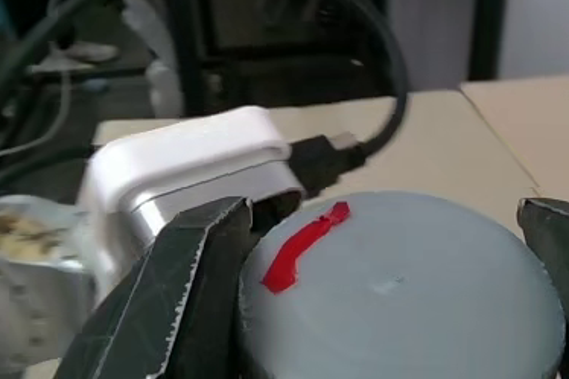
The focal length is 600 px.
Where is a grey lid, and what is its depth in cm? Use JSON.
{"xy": [405, 359], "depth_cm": 7.4}
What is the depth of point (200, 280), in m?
0.069
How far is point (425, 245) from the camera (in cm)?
9.2
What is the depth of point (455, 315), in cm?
8.0
